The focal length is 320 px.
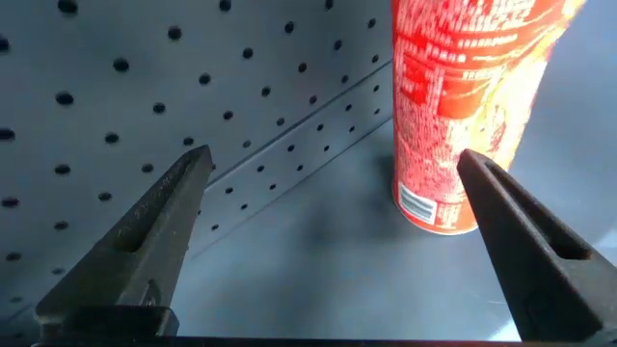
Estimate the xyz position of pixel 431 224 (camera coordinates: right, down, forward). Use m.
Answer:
(0.076, 0.028, 0.192)

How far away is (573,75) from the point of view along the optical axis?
259mm

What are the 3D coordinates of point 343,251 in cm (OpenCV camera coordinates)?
(2.4, 4.7, 20.5)

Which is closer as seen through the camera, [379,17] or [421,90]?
[421,90]

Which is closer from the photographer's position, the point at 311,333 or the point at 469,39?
the point at 469,39

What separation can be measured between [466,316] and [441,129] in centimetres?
10.8

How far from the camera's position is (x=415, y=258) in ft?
0.641

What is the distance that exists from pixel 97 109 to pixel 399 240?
0.177 meters

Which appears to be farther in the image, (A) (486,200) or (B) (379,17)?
(B) (379,17)

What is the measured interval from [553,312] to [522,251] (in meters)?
0.017

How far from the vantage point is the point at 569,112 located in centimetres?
23.9

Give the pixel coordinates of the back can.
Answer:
(463, 106)

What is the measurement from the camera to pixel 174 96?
0.144 m

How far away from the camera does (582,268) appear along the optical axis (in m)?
0.075

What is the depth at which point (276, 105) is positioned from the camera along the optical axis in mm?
181

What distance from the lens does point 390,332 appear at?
17.5 centimetres

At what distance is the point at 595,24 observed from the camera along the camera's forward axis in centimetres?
28.8

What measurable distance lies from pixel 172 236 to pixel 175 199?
11 millimetres
